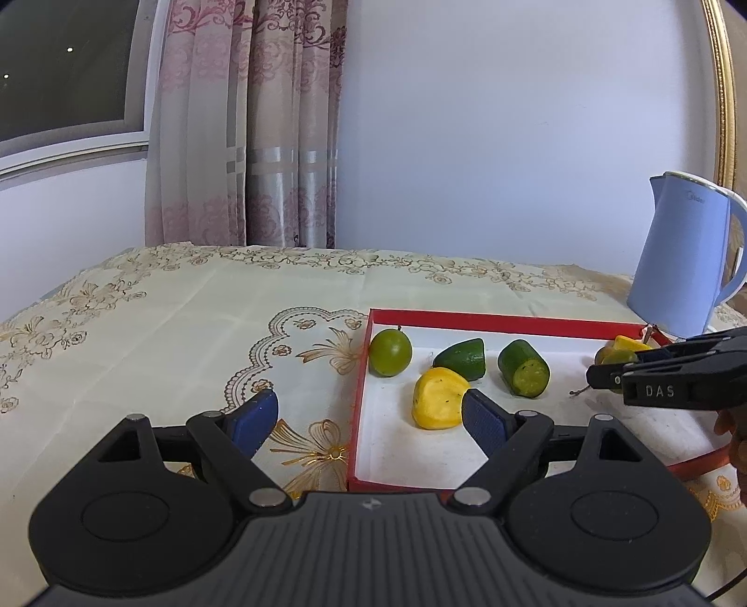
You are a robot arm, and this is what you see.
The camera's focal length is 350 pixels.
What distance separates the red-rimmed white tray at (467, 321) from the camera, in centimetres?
30.8 centimetres.
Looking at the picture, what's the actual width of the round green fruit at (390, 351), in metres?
Somewhere near 0.034 metres.
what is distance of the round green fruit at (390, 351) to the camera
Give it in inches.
10.2 inches.
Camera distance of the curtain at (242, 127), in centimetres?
It's 72.0 centimetres away.
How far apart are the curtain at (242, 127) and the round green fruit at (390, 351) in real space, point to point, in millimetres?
Roughly 736 millimetres in a straight line.
